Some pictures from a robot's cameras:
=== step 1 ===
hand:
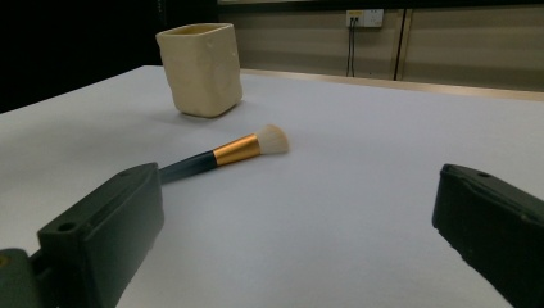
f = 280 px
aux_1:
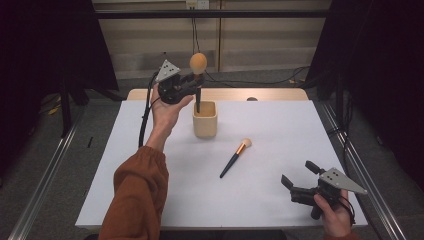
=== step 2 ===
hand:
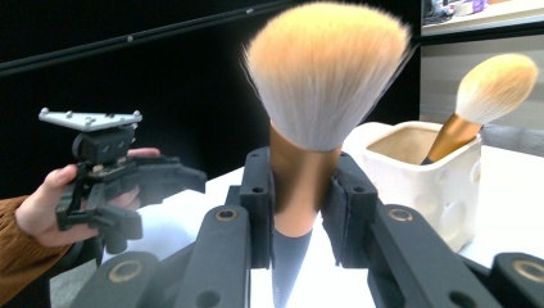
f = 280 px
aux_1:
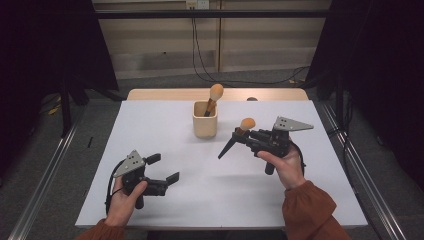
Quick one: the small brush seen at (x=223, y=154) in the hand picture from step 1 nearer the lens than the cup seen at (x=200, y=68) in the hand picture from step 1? yes
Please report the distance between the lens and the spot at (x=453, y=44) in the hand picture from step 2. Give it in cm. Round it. roughly 132 centimeters
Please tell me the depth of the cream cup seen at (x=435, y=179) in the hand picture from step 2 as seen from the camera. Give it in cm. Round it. roughly 21 centimeters
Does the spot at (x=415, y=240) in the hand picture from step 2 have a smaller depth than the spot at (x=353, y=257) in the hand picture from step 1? yes
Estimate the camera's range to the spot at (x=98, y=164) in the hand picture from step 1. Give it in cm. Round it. roughly 30 centimeters
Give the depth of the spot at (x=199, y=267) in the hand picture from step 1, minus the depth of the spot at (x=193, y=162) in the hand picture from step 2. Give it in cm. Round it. -108 centimeters
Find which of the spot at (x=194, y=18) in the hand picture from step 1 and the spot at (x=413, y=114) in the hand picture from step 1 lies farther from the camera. the spot at (x=194, y=18) in the hand picture from step 1
